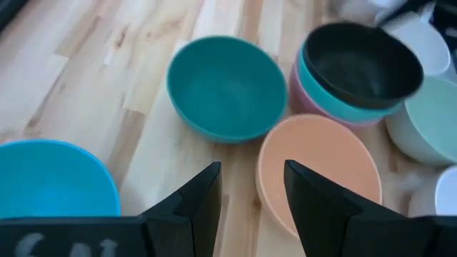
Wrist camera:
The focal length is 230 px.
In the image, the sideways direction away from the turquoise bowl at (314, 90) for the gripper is left.
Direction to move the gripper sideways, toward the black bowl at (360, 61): right.
